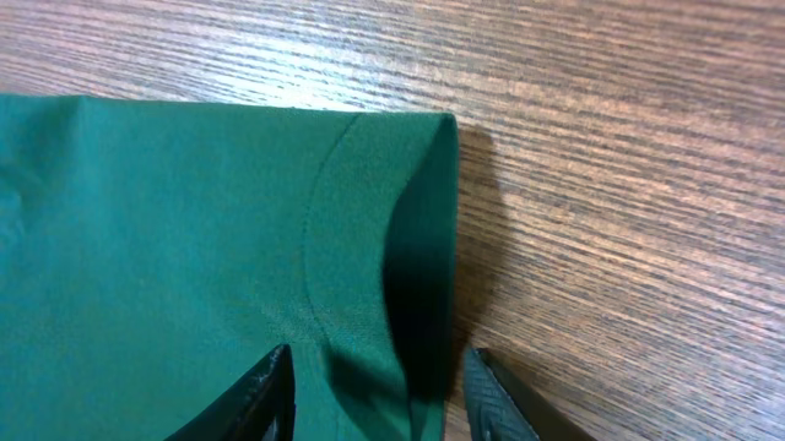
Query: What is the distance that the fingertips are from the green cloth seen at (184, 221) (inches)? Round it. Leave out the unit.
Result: 3
